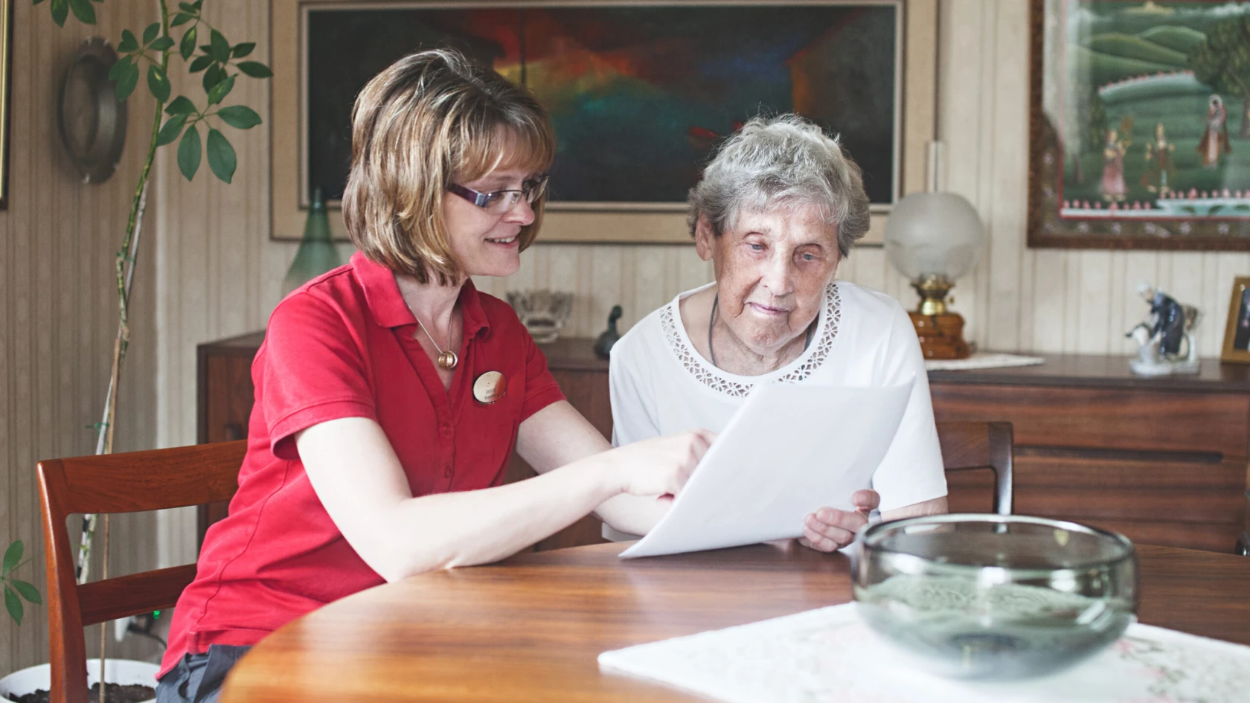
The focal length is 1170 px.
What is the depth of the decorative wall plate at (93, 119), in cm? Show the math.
Edge pixels: (93, 38), (93, 183)
Actual size ≈ 37.5 cm
Size in the image = 183 − 38 = 145 px
Depth = focal length × actual size ÷ size in the image = 1170 × 37.5 ÷ 145 = 302.6 cm
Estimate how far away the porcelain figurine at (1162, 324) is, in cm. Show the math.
Edge pixels: (1145, 283), (1145, 375)
Actual size ≈ 23.0 cm
Size in the image = 375 − 283 = 92 px
Depth = focal length × actual size ÷ size in the image = 1170 × 23.0 ÷ 92 = 292.5 cm
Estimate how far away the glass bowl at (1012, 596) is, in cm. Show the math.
Edge pixels: (854, 596), (1137, 596)
Actual size ≈ 21.1 cm
Size in the image = 1137 − 854 = 283 px
Depth = focal length × actual size ÷ size in the image = 1170 × 21.1 ÷ 283 = 87.2 cm
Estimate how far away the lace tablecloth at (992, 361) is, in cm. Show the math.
Edge pixels: (924, 365), (1043, 357)
Actual size ≈ 30.7 cm
Size in the image = √((1043 − 924)² + (365 − 357)²) = 119 px
Depth = focal length × actual size ÷ size in the image = 1170 × 30.7 ÷ 119 = 301.8 cm
